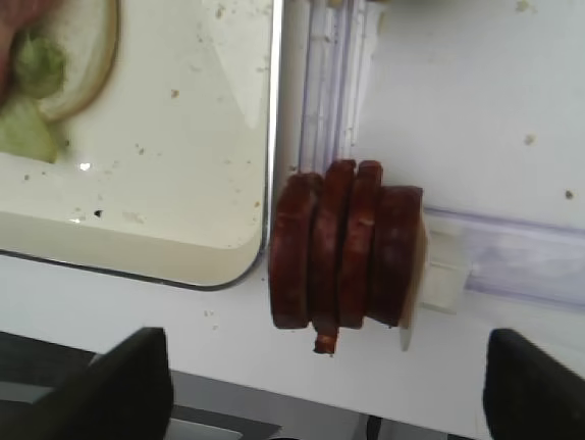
1. Is more or less of the tray seen at x=155, y=194 found on the photo's right half than on its left half?
less
2. If I pad the canvas so the tray seen at x=155, y=194 ends up centred, which side needs no padding, right or left?
right
